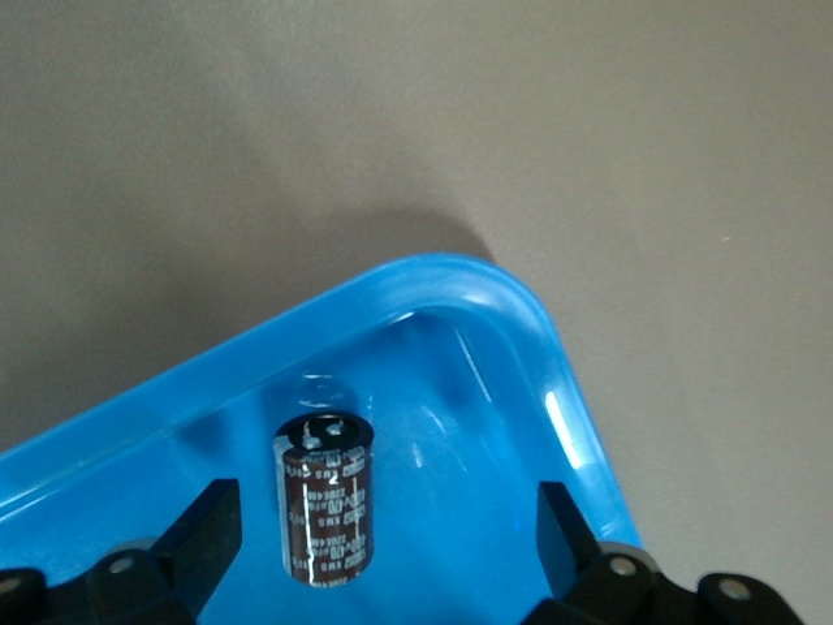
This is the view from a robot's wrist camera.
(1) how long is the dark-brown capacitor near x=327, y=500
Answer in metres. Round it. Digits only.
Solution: 0.05
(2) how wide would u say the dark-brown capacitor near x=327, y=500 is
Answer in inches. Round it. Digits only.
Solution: 1
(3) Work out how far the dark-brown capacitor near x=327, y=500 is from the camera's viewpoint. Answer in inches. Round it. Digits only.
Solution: 6
